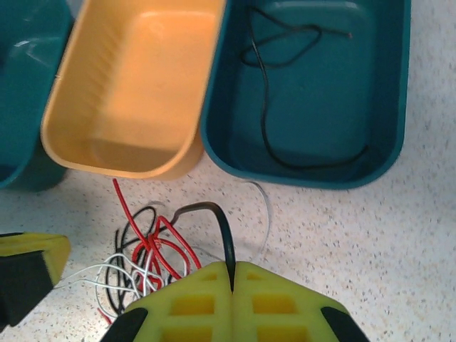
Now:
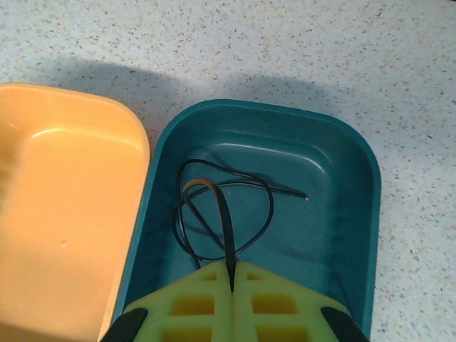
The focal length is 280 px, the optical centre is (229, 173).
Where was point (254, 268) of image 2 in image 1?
on the gripper
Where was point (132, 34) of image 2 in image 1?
out of view
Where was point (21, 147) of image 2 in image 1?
[127, 28]
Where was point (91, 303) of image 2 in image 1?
[182, 124]
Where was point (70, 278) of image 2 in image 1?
[166, 110]
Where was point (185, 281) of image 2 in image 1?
on the gripper
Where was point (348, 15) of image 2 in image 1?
out of view
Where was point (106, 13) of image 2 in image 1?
out of view
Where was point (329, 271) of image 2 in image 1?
[374, 80]
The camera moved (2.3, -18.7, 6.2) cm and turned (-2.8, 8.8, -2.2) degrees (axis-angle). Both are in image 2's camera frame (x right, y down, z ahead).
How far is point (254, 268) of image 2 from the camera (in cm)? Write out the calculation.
Match in image 1: it moves with the camera, so can't triangulate
Depth ≈ 8.4 cm
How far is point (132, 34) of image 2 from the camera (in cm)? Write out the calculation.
Match in image 1: out of view, so can't triangulate
Depth ≈ 29.9 cm
